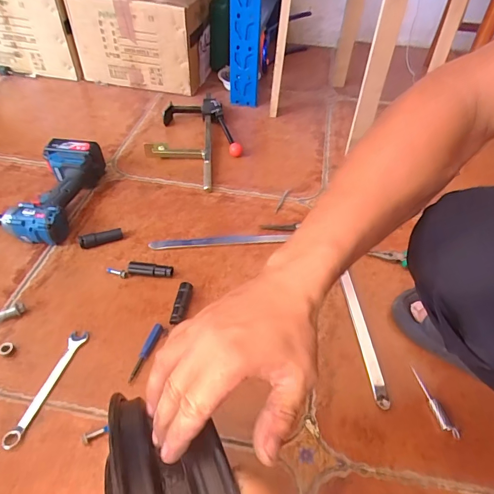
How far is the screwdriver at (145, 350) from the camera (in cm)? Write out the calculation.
Edges: (161, 324), (128, 382)
Physical size across the view ≈ 10.1 cm
Apparent size = √((161 - 128)² + (382 - 324)²) = 67 px
Focal length ≈ 380 px
Distance from the camera = focal length × physical size / apparent size = 380 × 10.1 / 67 = 57.3 cm
